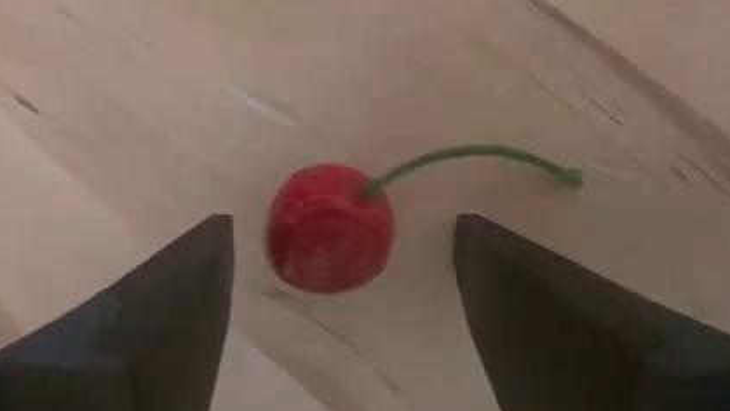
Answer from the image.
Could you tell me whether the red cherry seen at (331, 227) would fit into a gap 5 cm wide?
Yes

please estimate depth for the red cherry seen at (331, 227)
0.102 m

